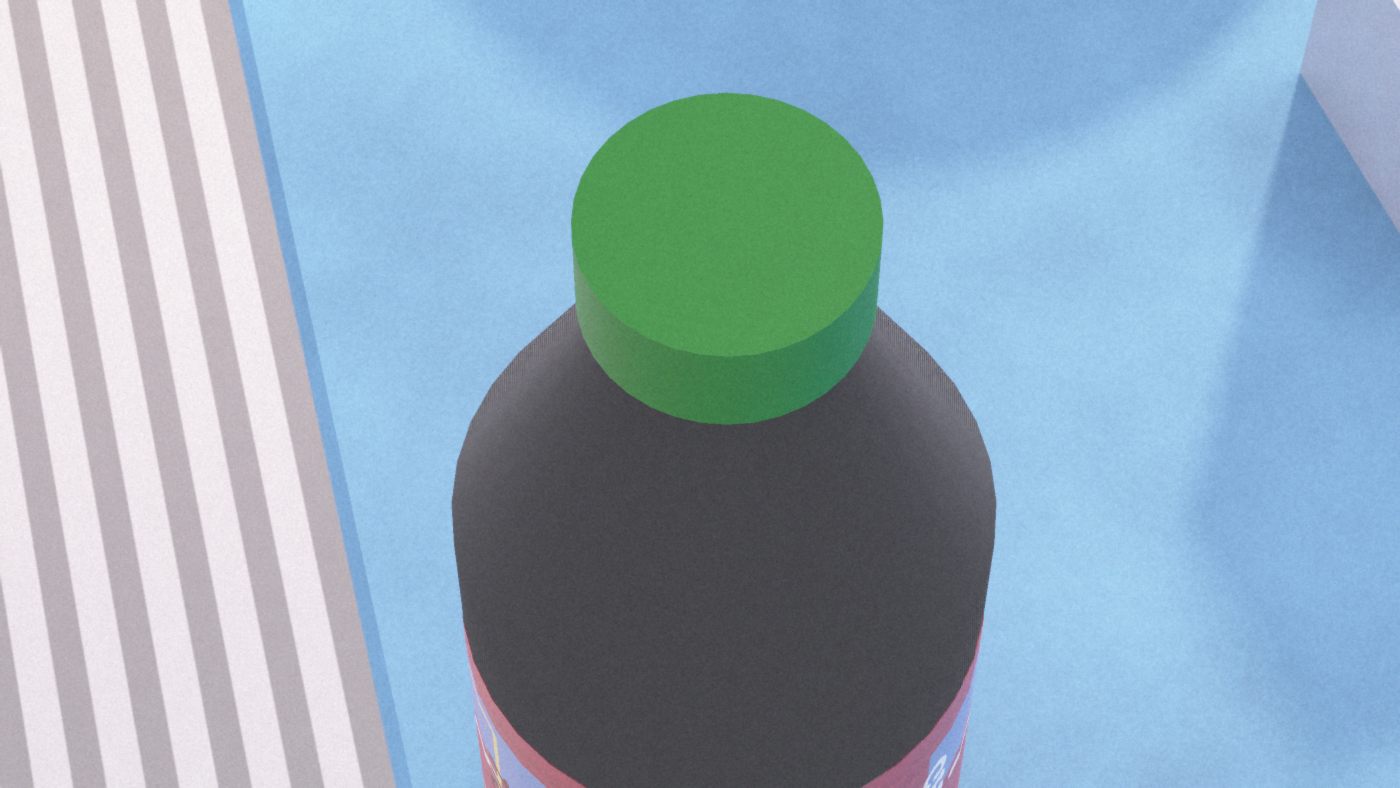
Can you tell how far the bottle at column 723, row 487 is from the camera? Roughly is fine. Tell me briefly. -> 0.36 m, roughly.
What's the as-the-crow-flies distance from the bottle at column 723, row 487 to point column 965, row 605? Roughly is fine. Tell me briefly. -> About 0.04 m, straight-line.
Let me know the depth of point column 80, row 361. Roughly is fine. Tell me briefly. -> Maybe 1.35 m.
